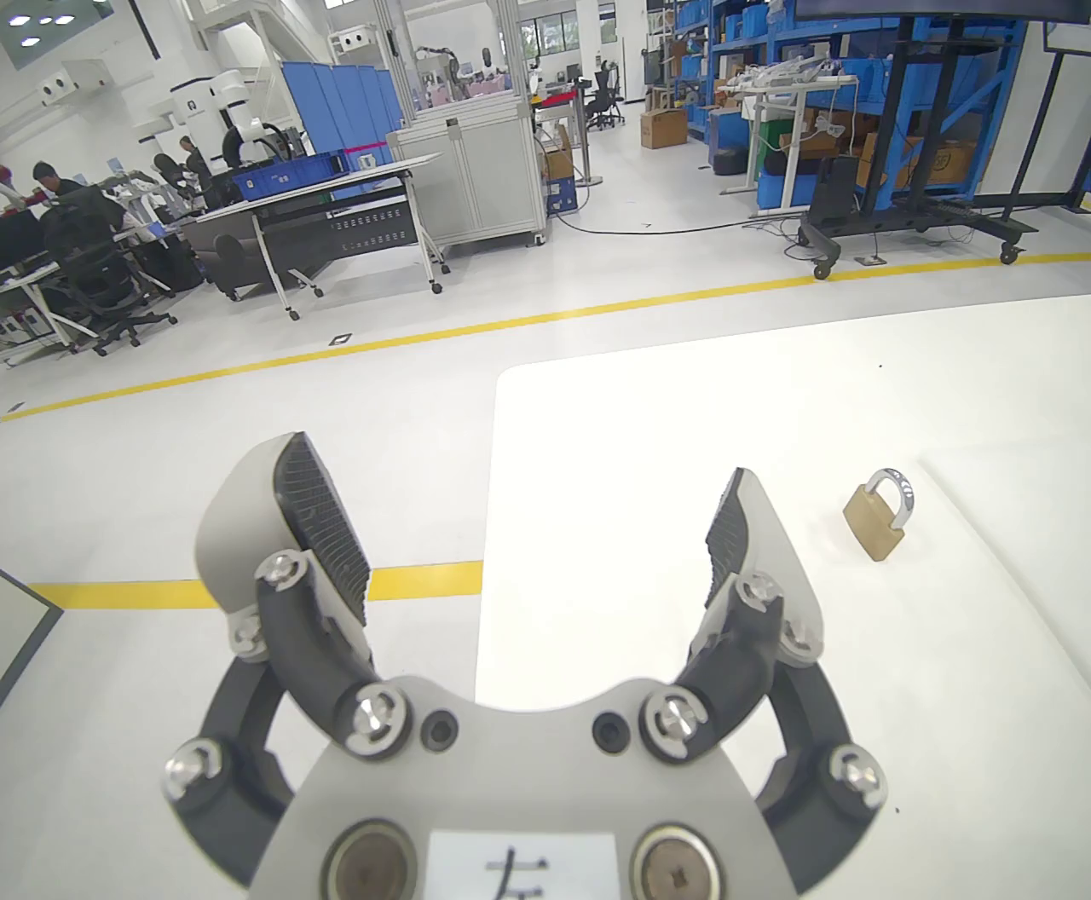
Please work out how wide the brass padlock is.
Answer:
5.3 centimetres
